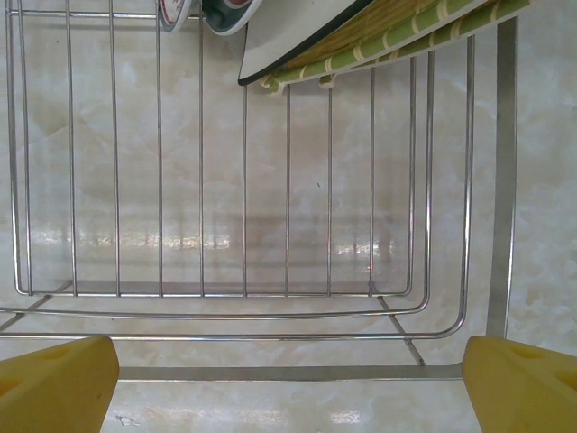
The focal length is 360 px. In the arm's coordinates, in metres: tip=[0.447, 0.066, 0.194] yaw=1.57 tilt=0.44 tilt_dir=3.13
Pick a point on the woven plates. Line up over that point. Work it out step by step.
Woven plates: pixel (406, 31)
Spot straight below the gripper: (288, 264)
Offset right in the image ~ 0.052 m
Offset up in the image ~ 0.118 m
Image right, in the arm's axes = (cos(yaw), sin(yaw)) = (cos(1.57), sin(1.57)) = (0.001, 1.000)
Image up, in the arm's axes = (-sin(yaw), cos(yaw)) = (-1.000, 0.001)
Move = offset right * image right + offset up * image up = 0.052 * (0.001, 1.000) + 0.118 * (-1.000, 0.001) = (-0.118, 0.052) m
Target = tip + move = (0.447, 0.066) + (-0.118, 0.052) = (0.329, 0.118) m
Distance to move = sqrt((-0.118)**2 + 0.052**2) = 0.129 m
Lined up before the move (within 0.02 m)? 0.129 >= 0.02, so no
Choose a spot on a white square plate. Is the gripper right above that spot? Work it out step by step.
White square plate: pixel (297, 27)
Spot straight below the gripper: (288, 264)
Offset right in the image ~ 0.006 m
Offset up in the image ~ 0.134 m
Image right, in the arm's axes = (cos(yaw), sin(yaw)) = (cos(1.57), sin(1.57)) = (0.001, 1.000)
Image up, in the arm's axes = (-sin(yaw), cos(yaw)) = (-1.000, 0.001)
Move = offset right * image right + offset up * image up = 0.006 * (0.001, 1.000) + 0.134 * (-1.000, 0.001) = (-0.134, 0.006) m
Target = tip + move = (0.447, 0.066) + (-0.134, 0.006) = (0.313, 0.072) m
Distance to move = sqrt((-0.134)**2 + 0.006**2) = 0.134 m
Lined up (within 0.02 m)? 0.134 >= 0.02, so no
